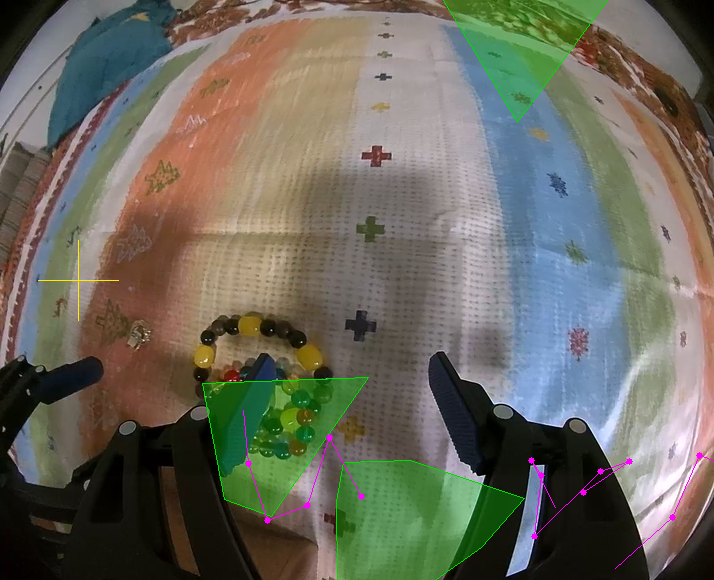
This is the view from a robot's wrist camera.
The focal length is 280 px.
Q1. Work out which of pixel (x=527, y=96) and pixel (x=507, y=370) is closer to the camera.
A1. pixel (x=507, y=370)

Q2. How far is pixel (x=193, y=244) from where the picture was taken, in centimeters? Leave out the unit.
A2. 16

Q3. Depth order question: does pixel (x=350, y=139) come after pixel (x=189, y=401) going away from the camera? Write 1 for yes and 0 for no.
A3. 1

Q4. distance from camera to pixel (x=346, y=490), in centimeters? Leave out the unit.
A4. 12

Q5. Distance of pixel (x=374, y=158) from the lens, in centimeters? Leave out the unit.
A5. 17

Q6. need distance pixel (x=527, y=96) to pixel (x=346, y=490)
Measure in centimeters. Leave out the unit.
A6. 37

